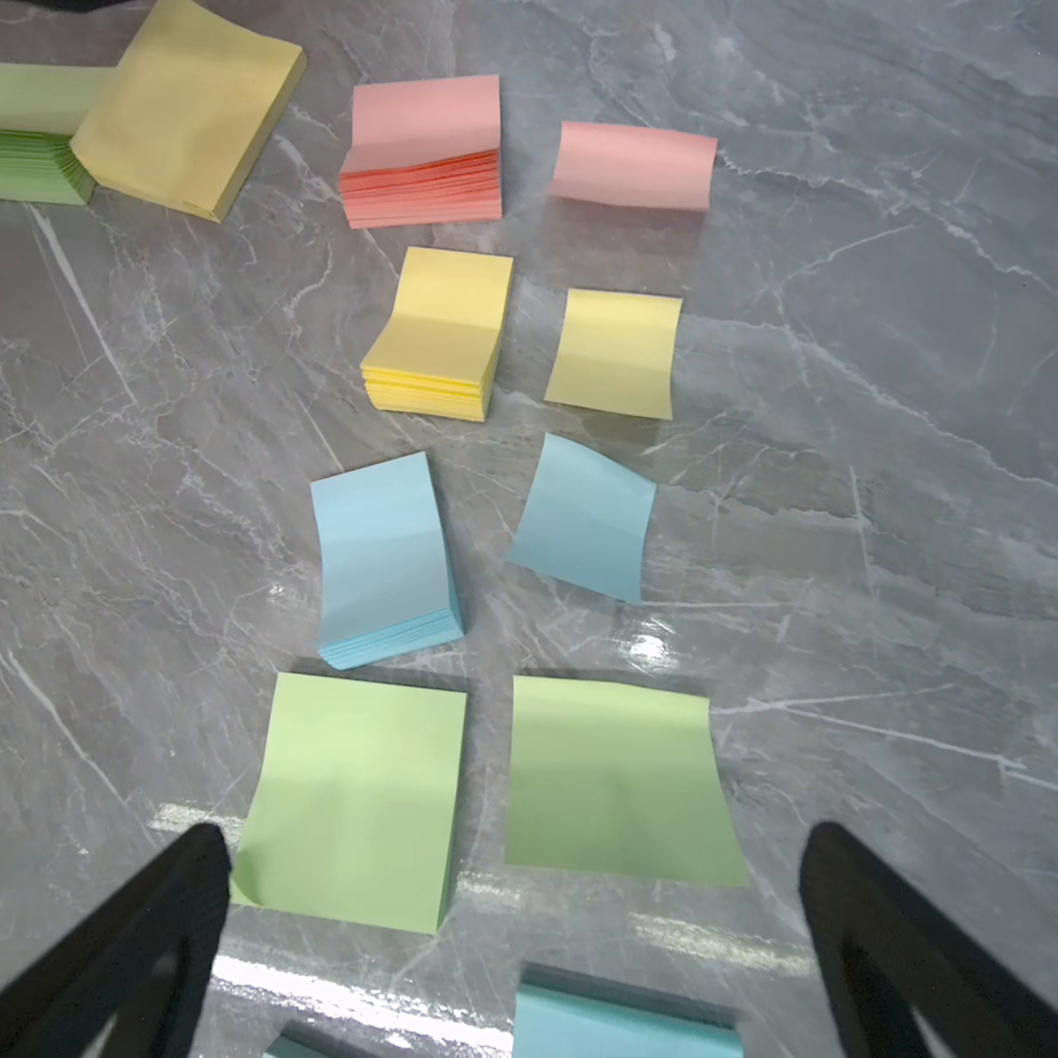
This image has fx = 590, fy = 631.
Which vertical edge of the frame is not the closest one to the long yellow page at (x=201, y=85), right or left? Right.
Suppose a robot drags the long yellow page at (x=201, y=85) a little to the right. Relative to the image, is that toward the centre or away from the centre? Toward the centre.
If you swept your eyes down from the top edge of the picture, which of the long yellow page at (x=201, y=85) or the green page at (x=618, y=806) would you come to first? The long yellow page.
